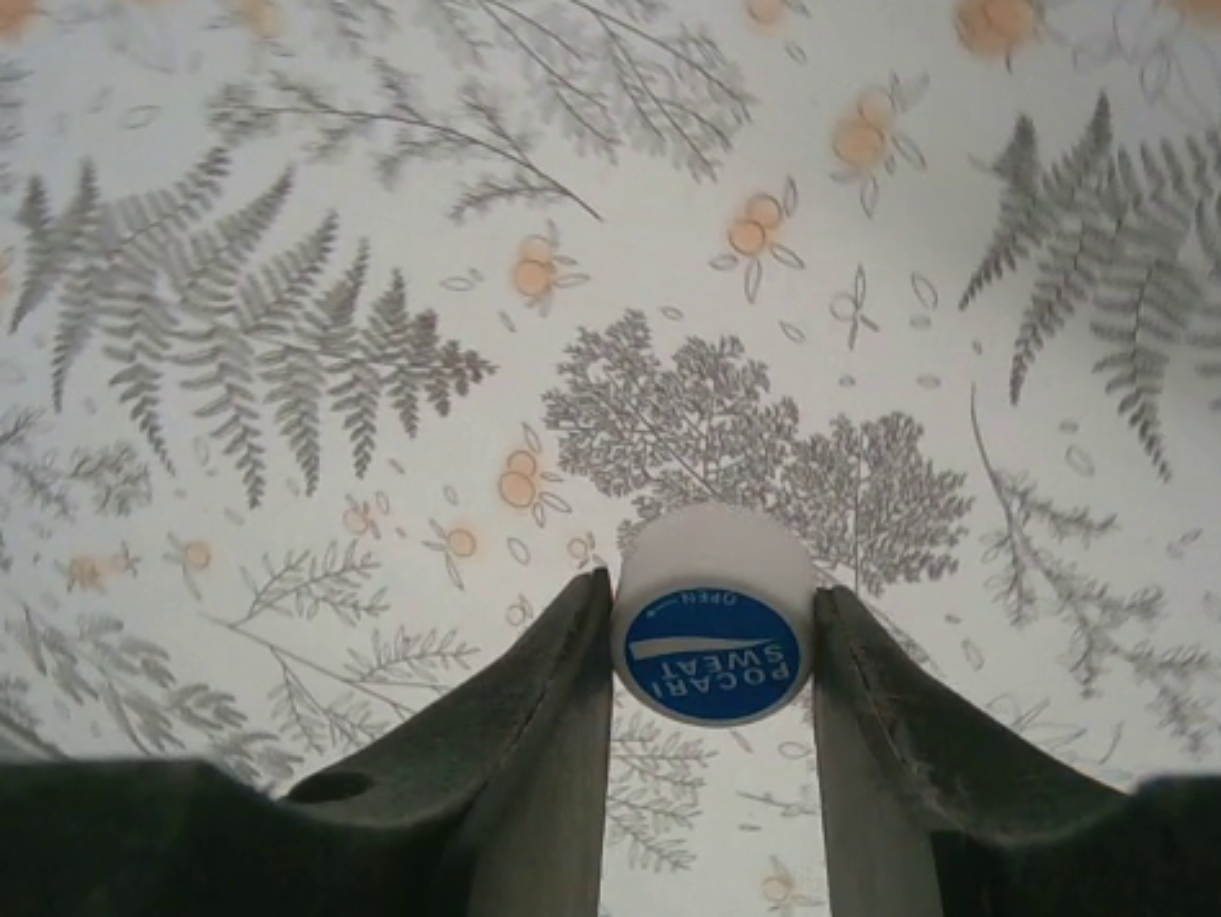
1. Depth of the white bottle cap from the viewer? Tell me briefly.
Looking through the camera, the white bottle cap is about 0.129 m away.
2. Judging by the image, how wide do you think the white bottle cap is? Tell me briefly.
Width-wise, the white bottle cap comes in at 0.026 m.
